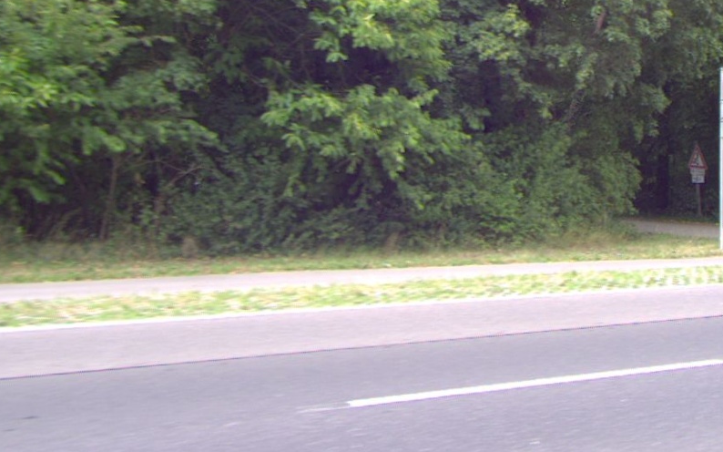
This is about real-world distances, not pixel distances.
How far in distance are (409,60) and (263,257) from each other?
434 centimetres

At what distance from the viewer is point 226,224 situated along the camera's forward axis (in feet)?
46.4

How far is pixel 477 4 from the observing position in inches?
639

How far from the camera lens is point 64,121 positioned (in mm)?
13042

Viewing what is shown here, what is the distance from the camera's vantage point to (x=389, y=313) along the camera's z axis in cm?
796

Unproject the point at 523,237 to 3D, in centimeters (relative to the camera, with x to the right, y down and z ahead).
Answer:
(301, 20, 1657)

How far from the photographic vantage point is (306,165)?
48.7 feet

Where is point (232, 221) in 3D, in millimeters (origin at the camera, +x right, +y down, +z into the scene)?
(-2049, -72, 14521)

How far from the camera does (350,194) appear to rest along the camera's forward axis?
1662 cm

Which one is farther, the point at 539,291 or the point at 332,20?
the point at 332,20

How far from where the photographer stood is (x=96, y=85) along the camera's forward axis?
41.7 ft

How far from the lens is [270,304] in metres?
8.45

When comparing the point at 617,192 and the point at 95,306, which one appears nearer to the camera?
the point at 95,306

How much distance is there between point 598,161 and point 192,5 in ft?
33.2

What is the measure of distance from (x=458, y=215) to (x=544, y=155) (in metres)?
2.18

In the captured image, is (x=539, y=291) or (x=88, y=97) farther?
(x=88, y=97)

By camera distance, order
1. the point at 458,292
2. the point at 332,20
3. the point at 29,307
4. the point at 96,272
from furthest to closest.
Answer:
the point at 332,20 → the point at 96,272 → the point at 458,292 → the point at 29,307

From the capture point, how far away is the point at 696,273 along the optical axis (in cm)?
1104

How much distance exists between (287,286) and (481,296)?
213cm

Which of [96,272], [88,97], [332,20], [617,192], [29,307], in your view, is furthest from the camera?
[617,192]

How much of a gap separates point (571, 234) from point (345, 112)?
604cm

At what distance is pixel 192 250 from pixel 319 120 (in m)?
2.78

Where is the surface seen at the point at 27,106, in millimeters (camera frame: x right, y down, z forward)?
(-4463, -1555, 12188)
